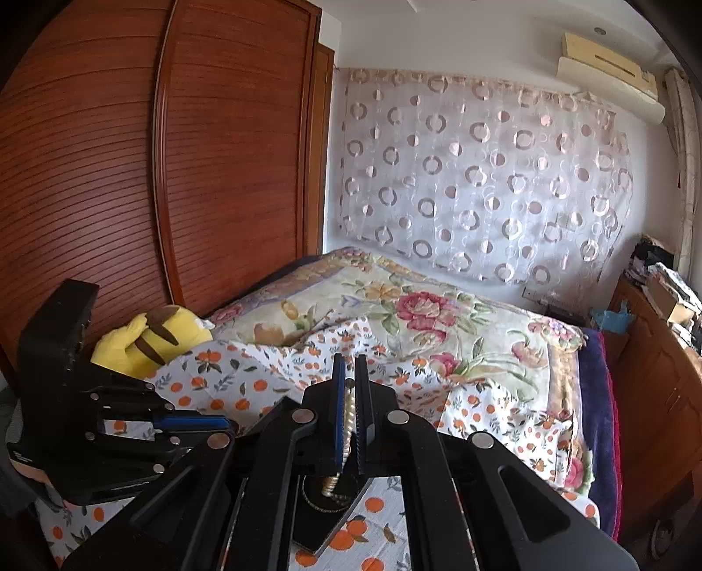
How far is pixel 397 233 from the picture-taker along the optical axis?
207.0 cm

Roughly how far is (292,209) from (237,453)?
50.29 inches

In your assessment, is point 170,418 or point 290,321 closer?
point 170,418

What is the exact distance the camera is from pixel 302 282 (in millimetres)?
1102

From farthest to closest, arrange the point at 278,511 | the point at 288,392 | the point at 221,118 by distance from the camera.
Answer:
the point at 221,118, the point at 288,392, the point at 278,511

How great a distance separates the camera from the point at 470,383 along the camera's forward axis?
1.852 ft

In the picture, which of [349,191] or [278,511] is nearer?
[278,511]

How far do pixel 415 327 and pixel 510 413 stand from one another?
481 mm

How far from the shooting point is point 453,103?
4.680ft

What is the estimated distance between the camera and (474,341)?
91.3cm

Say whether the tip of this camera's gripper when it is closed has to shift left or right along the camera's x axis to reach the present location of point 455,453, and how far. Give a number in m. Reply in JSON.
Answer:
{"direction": "right", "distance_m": 0.030}

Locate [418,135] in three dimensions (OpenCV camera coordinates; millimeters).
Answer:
(497, -1158, 1659)

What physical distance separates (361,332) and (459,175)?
1.417 metres

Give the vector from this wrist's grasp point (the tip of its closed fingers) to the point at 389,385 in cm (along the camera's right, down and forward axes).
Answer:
(10.9, 20.9, 58.4)

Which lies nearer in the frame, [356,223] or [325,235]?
[356,223]

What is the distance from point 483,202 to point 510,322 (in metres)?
1.012

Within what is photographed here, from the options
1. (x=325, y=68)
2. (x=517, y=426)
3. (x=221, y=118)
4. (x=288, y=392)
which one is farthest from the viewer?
(x=325, y=68)

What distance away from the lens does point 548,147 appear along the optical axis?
3.975 feet

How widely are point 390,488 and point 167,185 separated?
3.054 feet

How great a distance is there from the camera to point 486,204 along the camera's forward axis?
64.02 inches

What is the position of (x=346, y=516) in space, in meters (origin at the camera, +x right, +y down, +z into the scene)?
(-0.003, 0.191, 0.177)

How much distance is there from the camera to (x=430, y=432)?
0.070m

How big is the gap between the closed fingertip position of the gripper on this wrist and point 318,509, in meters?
0.190

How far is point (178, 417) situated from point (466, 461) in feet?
0.607

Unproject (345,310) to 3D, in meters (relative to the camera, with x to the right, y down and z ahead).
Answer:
(-0.018, 0.055, 1.030)

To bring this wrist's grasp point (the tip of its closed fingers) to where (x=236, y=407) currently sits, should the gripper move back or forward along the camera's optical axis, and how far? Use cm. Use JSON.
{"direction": "forward", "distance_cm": 19.3}

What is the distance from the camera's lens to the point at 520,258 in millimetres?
1639
